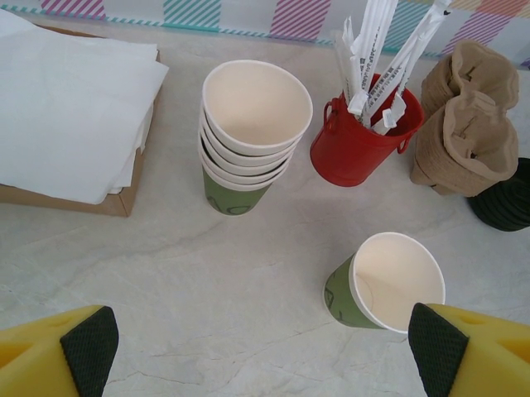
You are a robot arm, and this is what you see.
Would moving the top cup located at (x=258, y=107) leftward in the camera view bring it horizontally closer to the red cup located at (x=349, y=150)?
A: no
B: yes
Answer:
A: no
If the olive-green cup located at (x=374, y=289) got shoved away from the top cup located at (x=258, y=107), would it move to the right from the camera's view?
A: no
B: yes
Answer:
B: yes
In OpenGL-style texture coordinates with v = 0 at the bottom of the image, which has the smaller v, the olive-green cup located at (x=374, y=289) or the red cup located at (x=349, y=150)?
A: the olive-green cup
B: the red cup
Answer:
A: the olive-green cup
